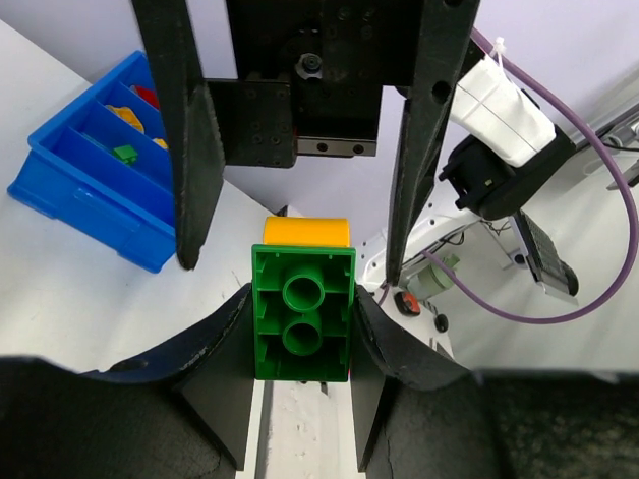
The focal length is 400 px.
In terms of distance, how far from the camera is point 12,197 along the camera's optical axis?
1.446 feet

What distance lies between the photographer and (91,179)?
0.429 metres

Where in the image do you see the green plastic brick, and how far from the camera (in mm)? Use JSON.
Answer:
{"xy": [303, 315], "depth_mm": 125}

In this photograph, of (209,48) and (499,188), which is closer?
(499,188)

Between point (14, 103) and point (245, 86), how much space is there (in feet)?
1.653

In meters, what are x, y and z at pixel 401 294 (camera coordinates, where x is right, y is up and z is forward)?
(0.208, -0.139, 1.010)

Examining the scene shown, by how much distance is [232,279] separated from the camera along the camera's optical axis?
2.045 feet

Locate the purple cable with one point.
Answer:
[592,139]

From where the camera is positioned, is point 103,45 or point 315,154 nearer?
point 315,154

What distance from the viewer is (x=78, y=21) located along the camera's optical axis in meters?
0.634

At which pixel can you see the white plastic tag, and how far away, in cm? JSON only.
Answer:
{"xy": [502, 99], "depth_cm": 35.1}

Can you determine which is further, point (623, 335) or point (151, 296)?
point (623, 335)

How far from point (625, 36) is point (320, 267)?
33.28 inches

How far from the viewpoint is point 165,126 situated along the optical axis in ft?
0.545

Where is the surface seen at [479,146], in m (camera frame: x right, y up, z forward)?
(0.190, 0.110, 0.471)

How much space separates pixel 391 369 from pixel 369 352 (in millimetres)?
14

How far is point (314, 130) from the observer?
0.218 meters

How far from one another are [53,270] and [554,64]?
834 millimetres

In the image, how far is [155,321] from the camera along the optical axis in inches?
18.93

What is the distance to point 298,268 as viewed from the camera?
0.123 m
